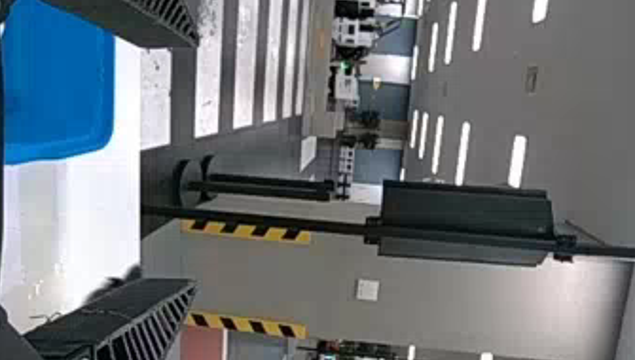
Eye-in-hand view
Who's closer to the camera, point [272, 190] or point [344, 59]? point [272, 190]
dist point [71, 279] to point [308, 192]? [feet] approx. 6.5 ft
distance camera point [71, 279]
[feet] approx. 1.6 ft
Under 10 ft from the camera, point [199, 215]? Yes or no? yes
